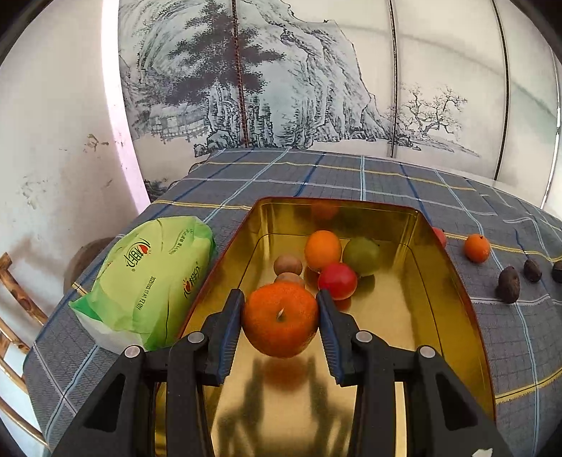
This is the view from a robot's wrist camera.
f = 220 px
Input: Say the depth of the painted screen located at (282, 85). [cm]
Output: 57.8 centimetres.
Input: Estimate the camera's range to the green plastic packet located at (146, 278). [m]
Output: 0.135 metres.
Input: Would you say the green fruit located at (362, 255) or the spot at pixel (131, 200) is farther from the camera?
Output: The spot at pixel (131, 200).
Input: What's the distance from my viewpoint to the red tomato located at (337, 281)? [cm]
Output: 16.2 centimetres.
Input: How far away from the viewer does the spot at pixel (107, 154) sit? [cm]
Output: 66.2 centimetres.
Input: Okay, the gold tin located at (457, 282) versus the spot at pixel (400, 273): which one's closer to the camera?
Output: The gold tin located at (457, 282).
